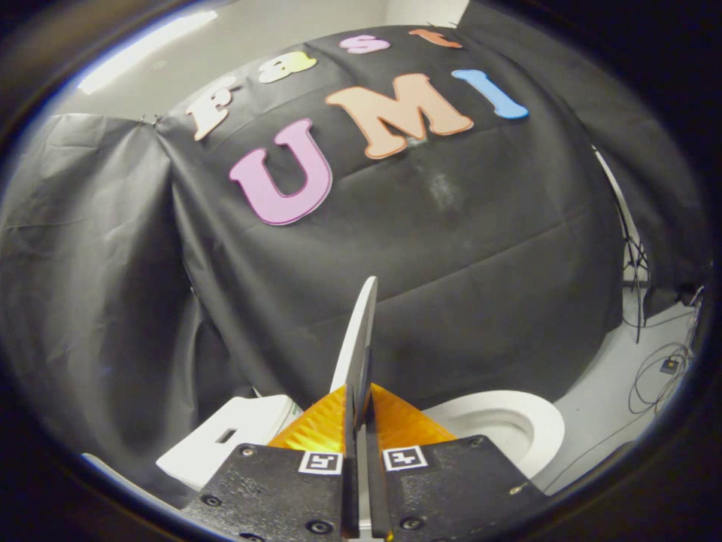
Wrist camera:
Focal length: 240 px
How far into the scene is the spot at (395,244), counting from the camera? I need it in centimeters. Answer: 54 centimeters
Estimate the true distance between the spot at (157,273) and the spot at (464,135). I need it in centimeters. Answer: 93 centimeters
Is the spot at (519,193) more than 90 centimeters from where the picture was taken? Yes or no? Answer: No
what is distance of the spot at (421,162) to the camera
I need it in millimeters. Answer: 530 millimeters
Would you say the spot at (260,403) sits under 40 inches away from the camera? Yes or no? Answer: Yes
